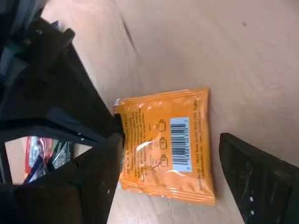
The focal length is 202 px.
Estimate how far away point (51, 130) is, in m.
0.127
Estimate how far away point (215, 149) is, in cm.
10.6
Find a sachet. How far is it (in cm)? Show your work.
Location: (167, 146)
Edges: (160, 93), (167, 197)
Size in pixels = sqrt((167 - 160)^2 + (197 - 93)^2) = 104 px
Physical size: about 6.2 cm
Depth = focal length * physical size / size in pixels = 202 * 6.2 / 104 = 12.0 cm
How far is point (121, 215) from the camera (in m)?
0.141
